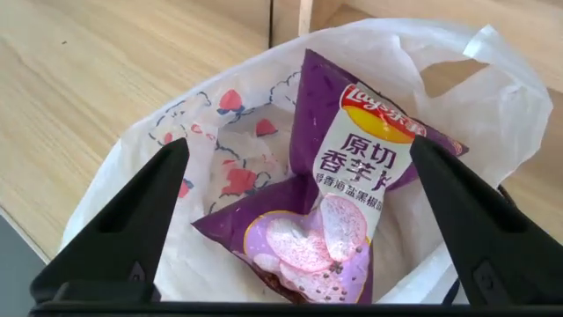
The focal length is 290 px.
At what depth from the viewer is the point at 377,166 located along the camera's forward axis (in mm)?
189

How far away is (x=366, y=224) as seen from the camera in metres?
0.179

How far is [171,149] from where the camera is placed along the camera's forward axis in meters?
0.108

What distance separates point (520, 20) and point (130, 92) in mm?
481

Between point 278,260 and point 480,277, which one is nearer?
point 480,277

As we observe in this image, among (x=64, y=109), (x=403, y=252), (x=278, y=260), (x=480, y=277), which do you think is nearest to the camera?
(x=480, y=277)

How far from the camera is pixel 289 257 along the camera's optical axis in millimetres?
190

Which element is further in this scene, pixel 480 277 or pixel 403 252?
pixel 403 252

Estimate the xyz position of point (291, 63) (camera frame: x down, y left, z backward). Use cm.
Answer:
(-9.5, -1.2, -28.9)

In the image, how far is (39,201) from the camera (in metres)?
0.306

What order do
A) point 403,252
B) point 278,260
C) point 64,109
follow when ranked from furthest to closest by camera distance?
point 64,109 → point 403,252 → point 278,260

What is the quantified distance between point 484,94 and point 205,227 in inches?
10.11

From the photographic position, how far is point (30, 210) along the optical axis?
0.990 ft

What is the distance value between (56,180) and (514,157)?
1.429 ft

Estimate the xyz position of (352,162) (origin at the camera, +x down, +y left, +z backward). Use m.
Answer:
(0.002, -0.048, -0.191)

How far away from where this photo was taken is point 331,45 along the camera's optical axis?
27.6 centimetres

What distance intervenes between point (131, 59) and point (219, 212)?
0.305 m

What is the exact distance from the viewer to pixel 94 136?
34.4 cm

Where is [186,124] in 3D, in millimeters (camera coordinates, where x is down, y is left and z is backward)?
(-32, 86, -268)

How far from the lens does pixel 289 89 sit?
311 millimetres

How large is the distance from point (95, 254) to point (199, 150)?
8.15 inches

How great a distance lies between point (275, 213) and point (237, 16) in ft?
1.209

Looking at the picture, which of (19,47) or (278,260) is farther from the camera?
(19,47)
